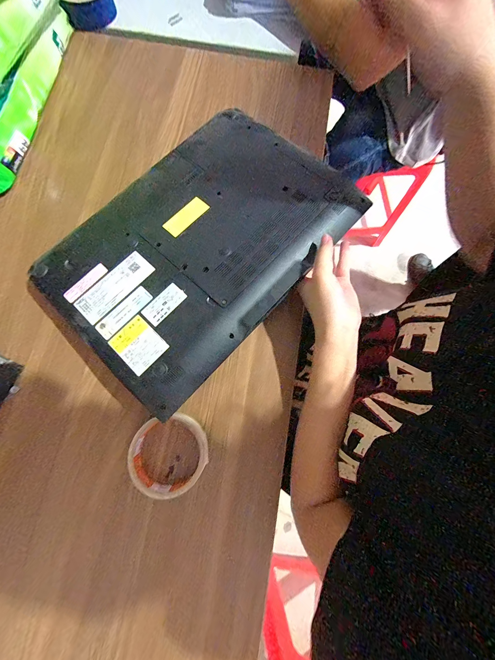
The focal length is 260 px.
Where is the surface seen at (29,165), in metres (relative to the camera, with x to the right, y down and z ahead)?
(-0.330, -0.249, 0.390)

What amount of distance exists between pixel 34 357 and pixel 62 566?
24.3 cm

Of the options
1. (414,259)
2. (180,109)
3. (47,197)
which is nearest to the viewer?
(47,197)

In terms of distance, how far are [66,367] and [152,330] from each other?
5.59 inches

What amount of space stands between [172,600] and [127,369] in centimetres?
26.3

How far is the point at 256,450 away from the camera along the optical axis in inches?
12.63

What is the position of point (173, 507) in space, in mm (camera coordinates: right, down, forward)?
(-89, 214, 311)

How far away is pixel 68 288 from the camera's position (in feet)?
1.034

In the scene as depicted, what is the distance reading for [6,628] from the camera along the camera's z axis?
27.1cm

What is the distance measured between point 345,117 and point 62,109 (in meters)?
0.669

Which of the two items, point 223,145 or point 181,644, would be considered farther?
point 223,145

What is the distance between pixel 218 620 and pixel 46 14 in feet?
2.751

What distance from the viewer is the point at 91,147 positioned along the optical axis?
397 mm

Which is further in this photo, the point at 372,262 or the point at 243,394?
the point at 372,262

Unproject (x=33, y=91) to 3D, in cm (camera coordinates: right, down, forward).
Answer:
(-32.7, -36.4, 39.5)

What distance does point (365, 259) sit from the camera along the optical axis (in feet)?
4.258

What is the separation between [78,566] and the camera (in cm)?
28.7

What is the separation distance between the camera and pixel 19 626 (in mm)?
271

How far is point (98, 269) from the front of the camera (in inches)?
12.54

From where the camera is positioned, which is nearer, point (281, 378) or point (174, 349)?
point (174, 349)

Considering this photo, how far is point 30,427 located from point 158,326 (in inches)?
8.57

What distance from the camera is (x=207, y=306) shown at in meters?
0.297

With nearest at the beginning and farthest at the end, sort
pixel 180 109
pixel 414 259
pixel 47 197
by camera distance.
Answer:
pixel 47 197
pixel 180 109
pixel 414 259
